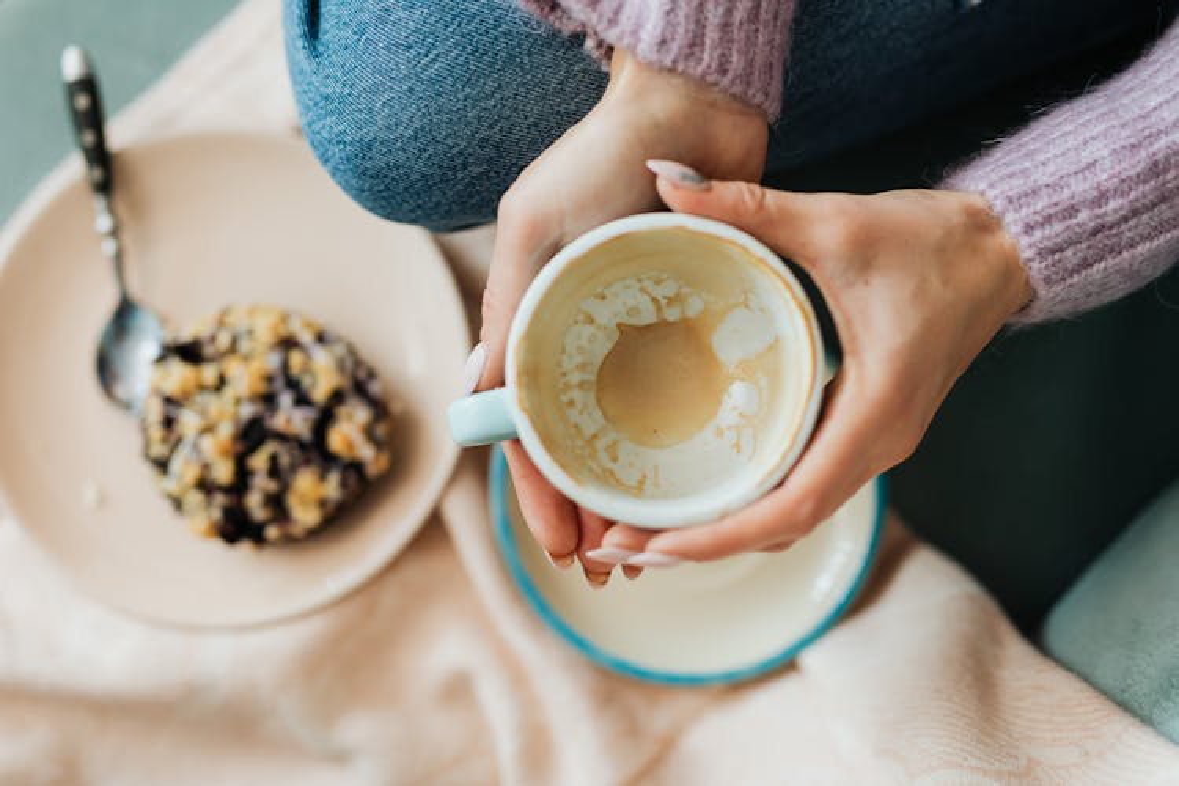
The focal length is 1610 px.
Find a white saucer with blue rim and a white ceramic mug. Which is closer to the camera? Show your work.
White saucer with blue rim: at (698, 596), depth ≈ 64.3 cm
White ceramic mug: at (631, 301), depth ≈ 47.7 cm
Comparison: 47.7 < 64.3
Closer: white ceramic mug
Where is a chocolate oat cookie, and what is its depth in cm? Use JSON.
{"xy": [263, 425], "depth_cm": 60.9}
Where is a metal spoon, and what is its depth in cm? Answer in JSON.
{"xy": [128, 316], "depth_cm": 64.3}
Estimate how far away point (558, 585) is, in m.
0.643
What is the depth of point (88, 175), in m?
0.627
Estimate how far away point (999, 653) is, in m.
0.595
